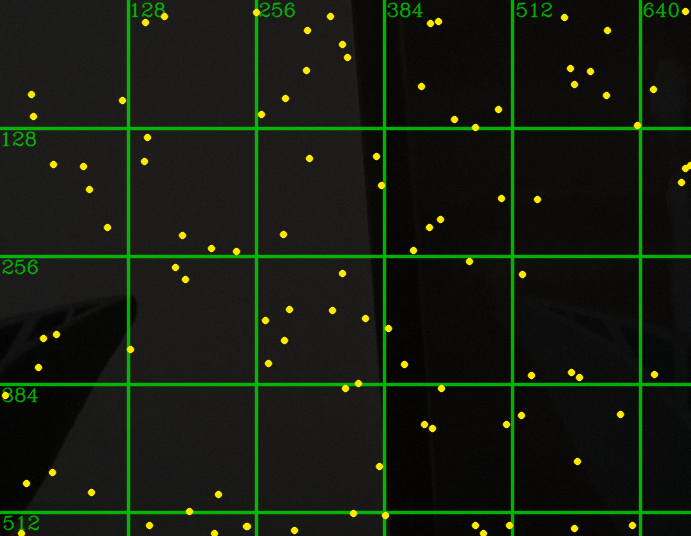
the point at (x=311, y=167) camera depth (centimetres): 29.0
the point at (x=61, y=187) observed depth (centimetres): 29.7
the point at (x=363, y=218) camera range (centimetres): 28.5
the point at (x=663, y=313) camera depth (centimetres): 24.2
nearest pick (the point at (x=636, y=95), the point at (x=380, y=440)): point at (x=636, y=95)
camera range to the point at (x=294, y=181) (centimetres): 29.1
